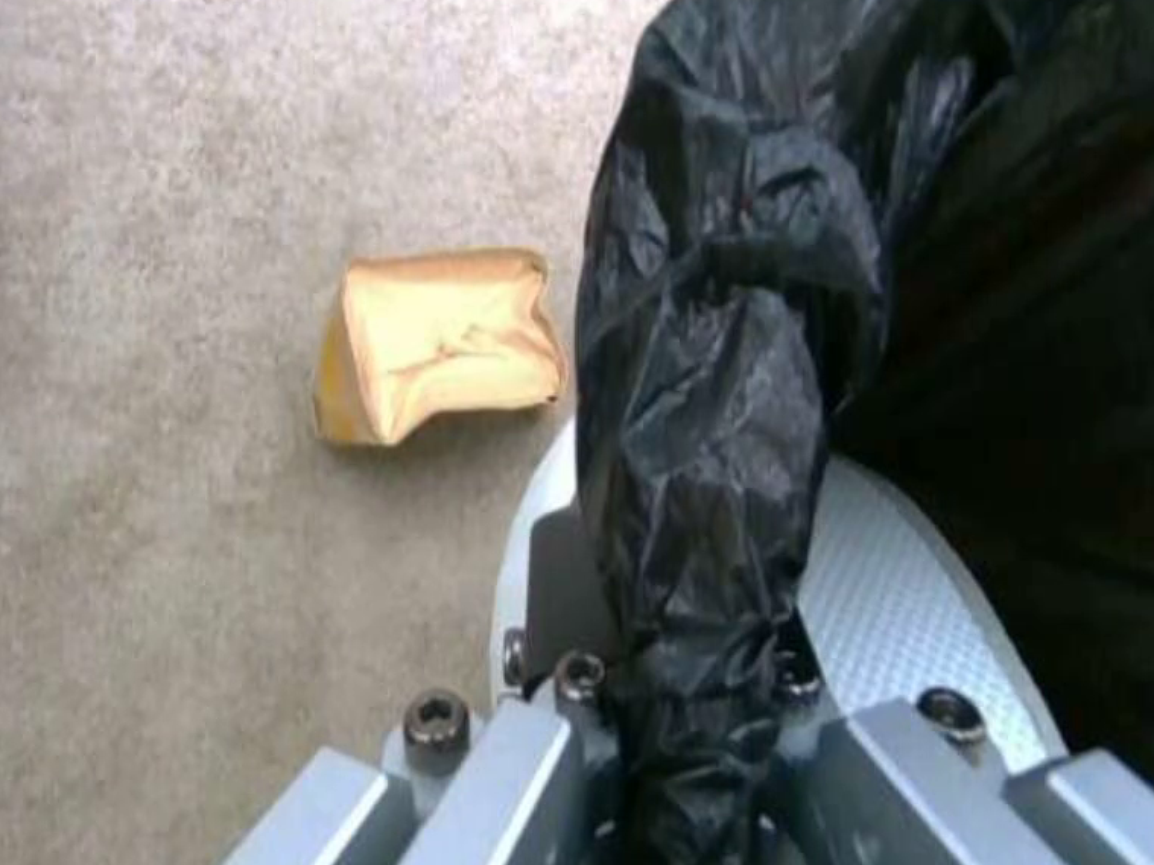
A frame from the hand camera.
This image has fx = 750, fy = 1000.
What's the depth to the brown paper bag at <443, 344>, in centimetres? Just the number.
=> 46.6
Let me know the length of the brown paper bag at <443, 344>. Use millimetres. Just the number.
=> 150
